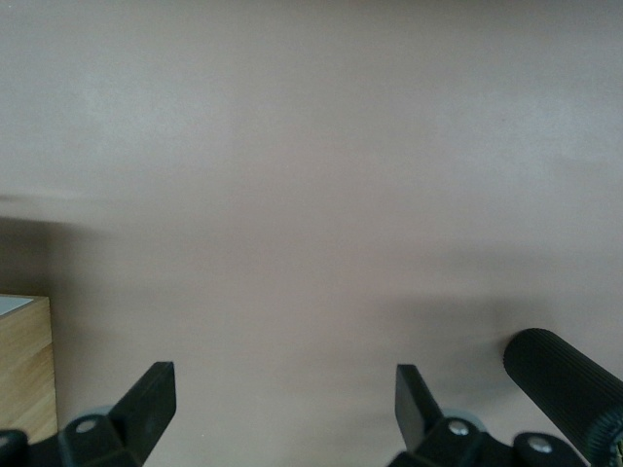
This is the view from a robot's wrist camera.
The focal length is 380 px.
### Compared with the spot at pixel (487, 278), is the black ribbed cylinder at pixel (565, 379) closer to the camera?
yep

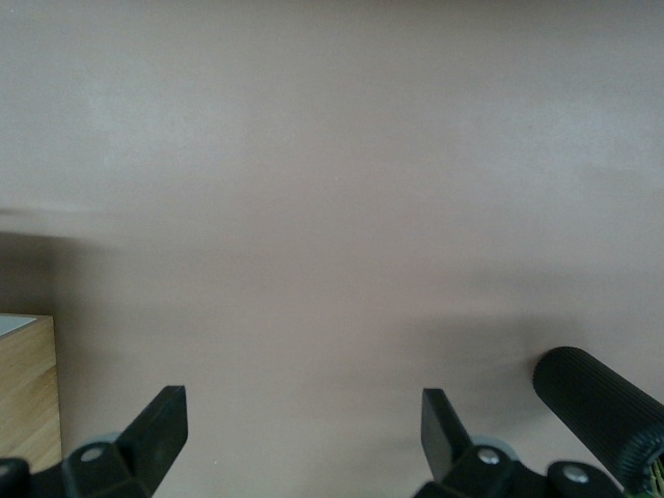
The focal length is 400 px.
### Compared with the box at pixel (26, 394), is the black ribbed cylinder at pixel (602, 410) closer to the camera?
yep

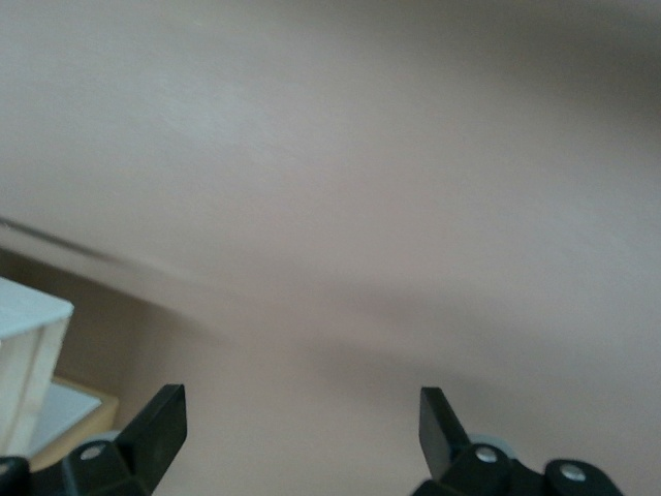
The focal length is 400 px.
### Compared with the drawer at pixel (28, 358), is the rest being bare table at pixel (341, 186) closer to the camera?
nope

